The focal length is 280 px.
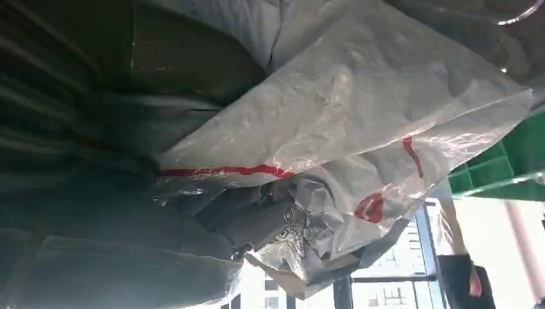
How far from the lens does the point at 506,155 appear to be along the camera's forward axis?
0.413m
